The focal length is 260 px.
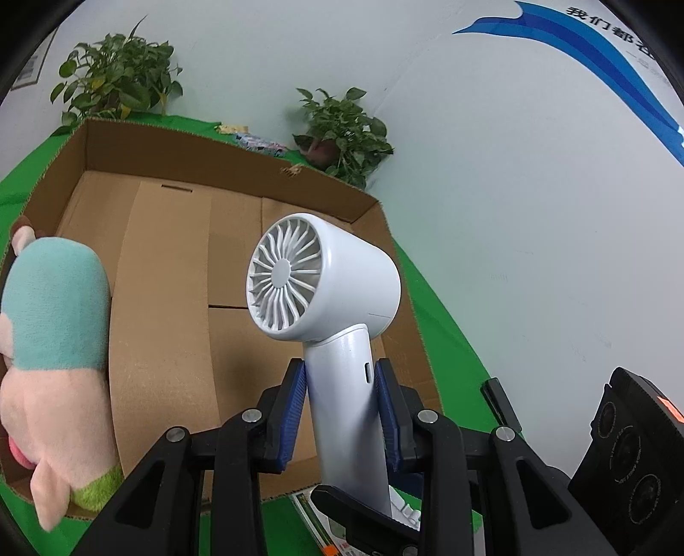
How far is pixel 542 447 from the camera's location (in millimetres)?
446

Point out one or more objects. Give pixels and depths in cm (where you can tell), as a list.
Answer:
- open cardboard box (170, 265)
- green-covered counter (436, 329): 59.1 cm
- white handheld fan (329, 299): 9.1 cm
- plush toy (51, 355)

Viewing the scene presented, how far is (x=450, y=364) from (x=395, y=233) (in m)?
0.519

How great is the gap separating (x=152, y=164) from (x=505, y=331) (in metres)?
0.781

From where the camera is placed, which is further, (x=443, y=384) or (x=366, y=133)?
(x=366, y=133)

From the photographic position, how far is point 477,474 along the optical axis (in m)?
0.062

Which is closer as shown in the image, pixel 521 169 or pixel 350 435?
pixel 350 435

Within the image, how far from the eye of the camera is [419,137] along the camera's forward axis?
0.808 metres

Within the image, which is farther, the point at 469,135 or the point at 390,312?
the point at 469,135

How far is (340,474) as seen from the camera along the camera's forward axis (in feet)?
0.308

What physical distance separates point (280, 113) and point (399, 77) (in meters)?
0.575

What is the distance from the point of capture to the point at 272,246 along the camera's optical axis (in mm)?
108

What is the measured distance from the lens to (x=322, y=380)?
0.103 metres

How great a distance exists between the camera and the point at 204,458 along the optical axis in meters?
0.061

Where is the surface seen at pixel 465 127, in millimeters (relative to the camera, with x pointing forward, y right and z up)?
(661, 410, 554)

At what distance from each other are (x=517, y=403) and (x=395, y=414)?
2.210ft

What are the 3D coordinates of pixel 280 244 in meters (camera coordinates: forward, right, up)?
(0.106, -0.025, 0.021)

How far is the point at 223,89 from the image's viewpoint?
711 mm
